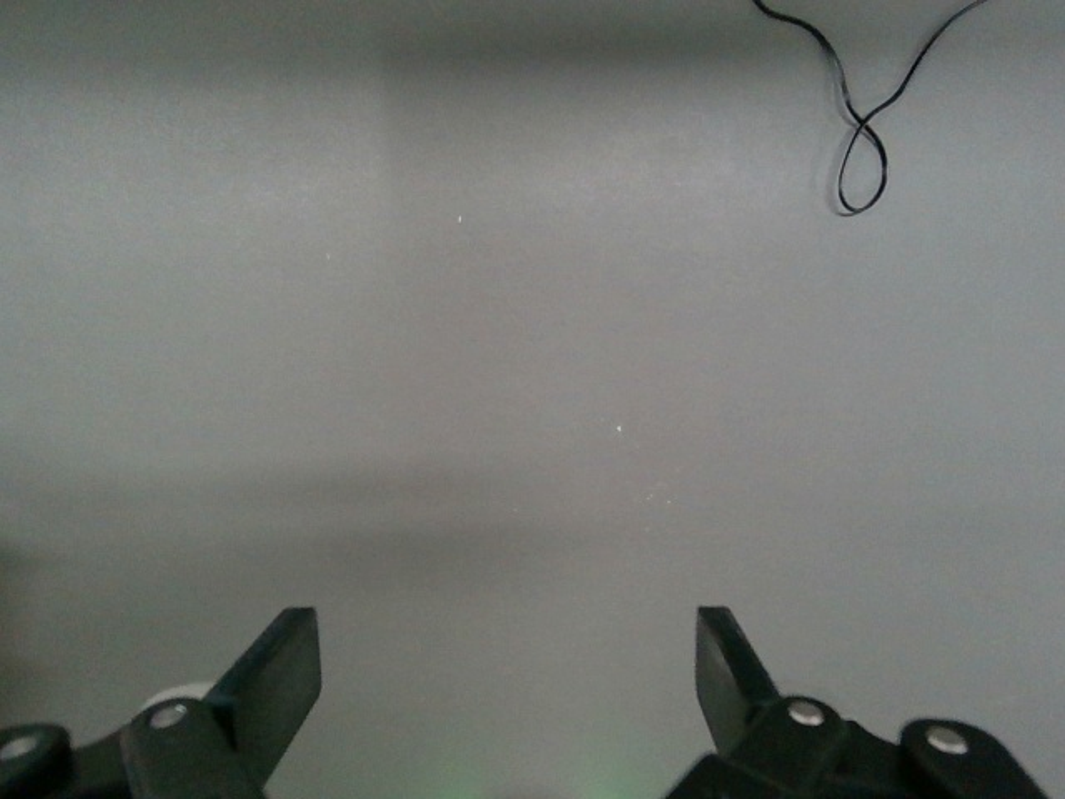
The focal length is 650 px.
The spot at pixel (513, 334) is 0 millimetres above the table.
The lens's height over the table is 577 millimetres.
